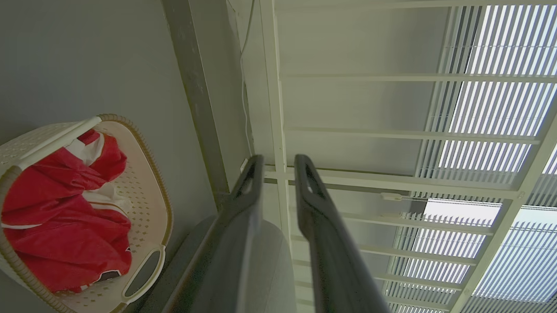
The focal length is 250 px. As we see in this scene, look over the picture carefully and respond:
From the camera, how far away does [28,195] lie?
0.986 feet

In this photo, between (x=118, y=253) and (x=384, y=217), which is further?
(x=384, y=217)

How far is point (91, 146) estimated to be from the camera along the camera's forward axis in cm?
37.0

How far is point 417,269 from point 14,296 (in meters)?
1.37

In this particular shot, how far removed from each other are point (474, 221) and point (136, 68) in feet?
4.14

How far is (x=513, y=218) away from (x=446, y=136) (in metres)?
0.41

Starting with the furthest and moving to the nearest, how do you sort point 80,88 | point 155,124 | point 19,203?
point 155,124 > point 80,88 > point 19,203

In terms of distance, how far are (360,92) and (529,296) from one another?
1.31m

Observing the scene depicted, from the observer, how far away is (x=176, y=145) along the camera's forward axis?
717 millimetres

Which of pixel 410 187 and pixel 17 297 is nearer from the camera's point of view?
pixel 17 297

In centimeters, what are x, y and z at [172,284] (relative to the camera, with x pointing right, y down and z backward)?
(-24.9, 30.0, -58.6)

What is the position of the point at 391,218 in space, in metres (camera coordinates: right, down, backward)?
(0.466, 0.255, -1.068)

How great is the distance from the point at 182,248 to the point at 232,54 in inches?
25.82

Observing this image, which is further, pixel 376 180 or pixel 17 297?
pixel 376 180

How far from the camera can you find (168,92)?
0.66m

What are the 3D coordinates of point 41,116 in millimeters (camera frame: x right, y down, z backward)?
(-370, -62, -367)

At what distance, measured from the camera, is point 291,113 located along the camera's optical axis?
104.9 centimetres

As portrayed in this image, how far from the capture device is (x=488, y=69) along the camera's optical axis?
0.73m

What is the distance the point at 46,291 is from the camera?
0.915 ft

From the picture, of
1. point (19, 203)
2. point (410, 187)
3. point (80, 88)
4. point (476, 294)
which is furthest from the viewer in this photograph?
point (476, 294)

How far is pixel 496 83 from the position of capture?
73.8 centimetres

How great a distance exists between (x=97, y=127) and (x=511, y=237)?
4.833 feet

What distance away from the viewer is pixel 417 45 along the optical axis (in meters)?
0.84
